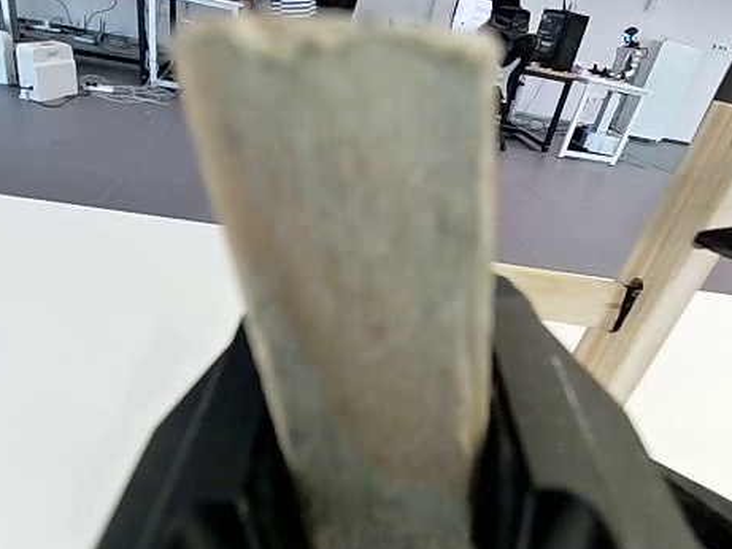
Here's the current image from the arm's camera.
| the spot at pixel column 712, row 115 z-depth (centimetres) | 20.9 |
| which farther the spot at pixel column 678, row 226 or the spot at pixel column 351, row 391 | spot at pixel column 678, row 226 |
| the spot at pixel column 616, row 365 vs the spot at pixel column 424, row 459 farther | spot at pixel column 616, row 365 |
| depth of the spot at pixel column 296, row 503 (centimetres) | 6.1 |
